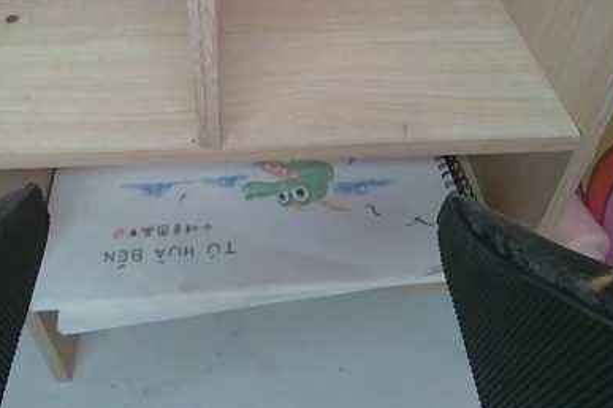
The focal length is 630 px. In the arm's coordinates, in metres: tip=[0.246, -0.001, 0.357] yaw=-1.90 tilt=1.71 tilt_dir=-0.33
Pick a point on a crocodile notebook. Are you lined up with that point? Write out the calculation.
Crocodile notebook: at (251, 230)
Where the gripper would land, going straight down: (250, 403)
Offset right in the image ≈ -0.002 m
Offset up in the image ≈ 0.165 m
Image right, in the arm's axes = (cos(yaw), sin(yaw)) = (cos(-1.90), sin(-1.90)) = (-0.323, -0.946)
Image up, in the arm's axes = (-sin(yaw), cos(yaw)) = (0.946, -0.323)
Move = offset right · image right + offset up · image up = -0.002 · (-0.323, -0.946) + 0.165 · (0.946, -0.323) = (0.157, -0.051) m
Goal = tip + move = (0.246, -0.001) + (0.157, -0.051) = (0.403, -0.052) m
Length of the move = √(0.157² + (-0.051)²) = 0.165 m
Lined up (within 0.02 m)? 0.165 ≥ 0.02, so no
